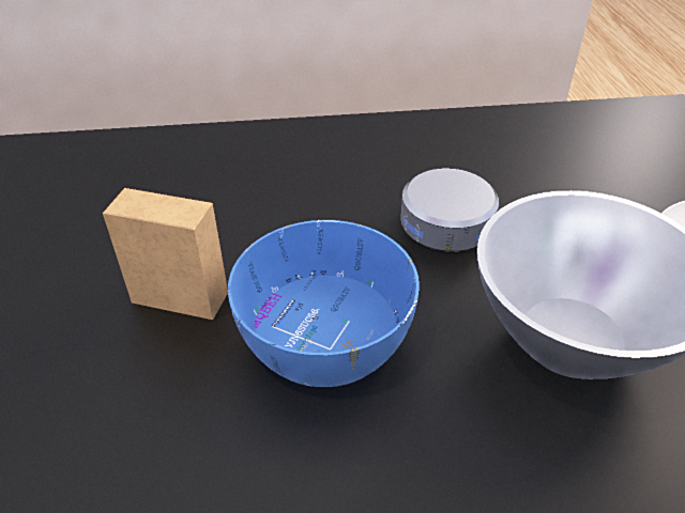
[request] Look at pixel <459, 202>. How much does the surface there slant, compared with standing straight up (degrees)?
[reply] roughly 90 deg
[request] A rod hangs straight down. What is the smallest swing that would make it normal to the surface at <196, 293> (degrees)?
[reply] roughly 90 deg
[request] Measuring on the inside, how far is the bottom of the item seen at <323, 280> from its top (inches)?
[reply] roughly 1.9 in
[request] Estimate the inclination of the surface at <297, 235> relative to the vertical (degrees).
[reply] roughly 5 deg
